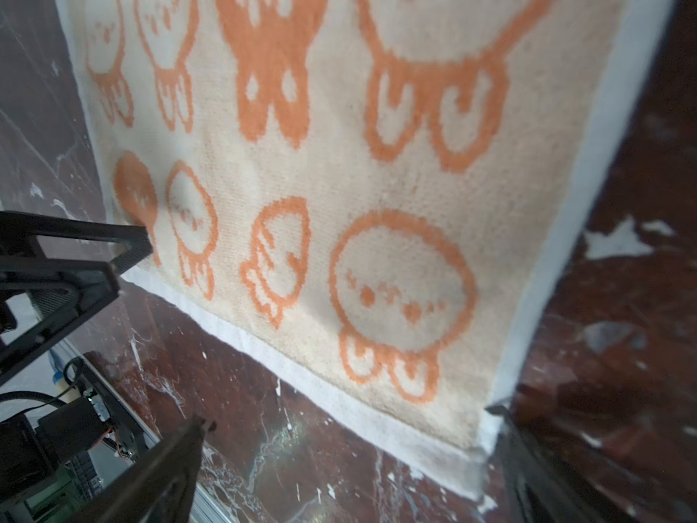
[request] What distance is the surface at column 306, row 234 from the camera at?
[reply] 0.116 metres
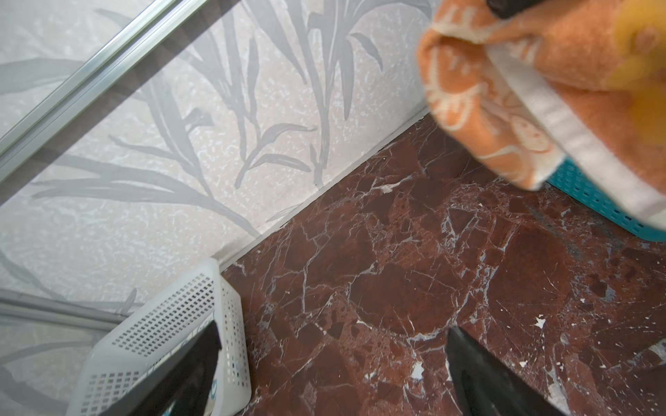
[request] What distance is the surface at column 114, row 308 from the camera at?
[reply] 0.572 metres
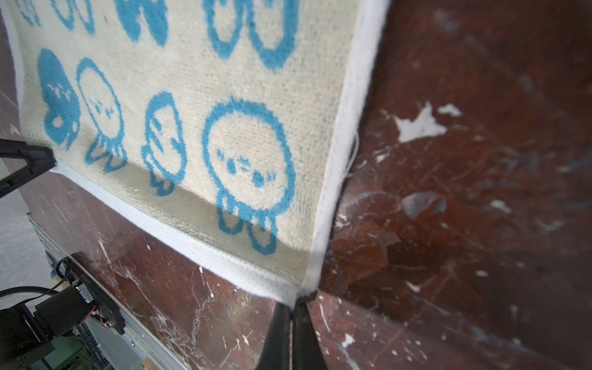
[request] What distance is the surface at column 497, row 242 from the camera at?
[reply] 0.060 metres
